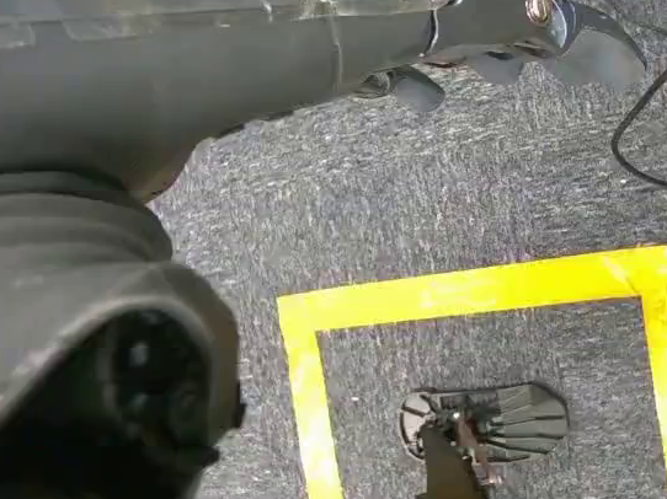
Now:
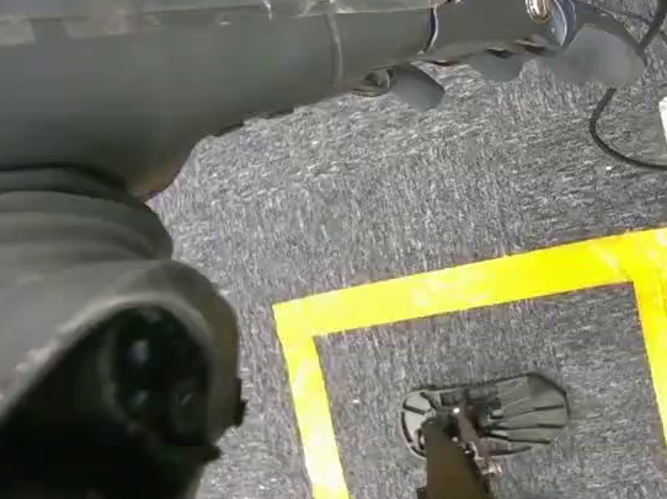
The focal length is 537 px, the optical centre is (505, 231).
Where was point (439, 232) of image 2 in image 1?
[449, 235]
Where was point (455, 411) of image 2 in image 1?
[455, 415]
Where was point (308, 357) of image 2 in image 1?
[309, 351]
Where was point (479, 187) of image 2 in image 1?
[491, 192]
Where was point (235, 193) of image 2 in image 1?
[245, 183]
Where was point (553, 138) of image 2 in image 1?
[569, 147]
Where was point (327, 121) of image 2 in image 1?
[342, 116]
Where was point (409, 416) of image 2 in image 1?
[407, 417]
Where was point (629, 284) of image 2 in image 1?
[637, 299]
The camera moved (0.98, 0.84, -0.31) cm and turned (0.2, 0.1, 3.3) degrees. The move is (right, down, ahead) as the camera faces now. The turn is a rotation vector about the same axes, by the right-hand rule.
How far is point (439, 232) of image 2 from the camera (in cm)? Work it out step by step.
Same point in image 1: (449, 235)
Lens distortion: small
Without the rotation = (449, 235) rotated by (-0.2, -0.1, -3.3) degrees = (448, 240)
Disparity in x = 448 - 439 = 9 px, too small to triangulate
Depth by eye ≈ 58.6 cm
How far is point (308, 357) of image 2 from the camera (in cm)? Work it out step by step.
Same point in image 1: (309, 351)
Lens distortion: small
Without the rotation = (309, 351) rotated by (-0.2, -0.1, -3.3) degrees = (315, 364)
Disparity in x = 315 - 308 = 7 px, too small to triangulate
Depth by eye ≈ 64.6 cm
